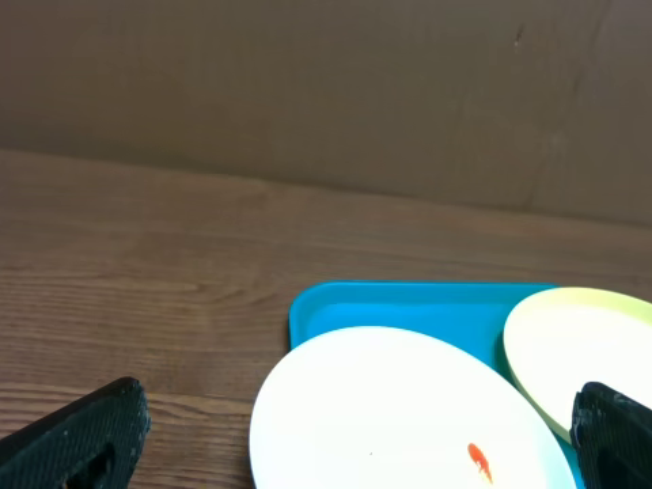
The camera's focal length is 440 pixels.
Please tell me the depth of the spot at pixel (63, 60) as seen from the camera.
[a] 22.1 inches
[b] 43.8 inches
a

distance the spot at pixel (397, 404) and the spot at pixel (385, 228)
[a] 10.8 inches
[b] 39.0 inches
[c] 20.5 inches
a

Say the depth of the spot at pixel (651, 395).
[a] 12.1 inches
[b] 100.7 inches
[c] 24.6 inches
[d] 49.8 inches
a

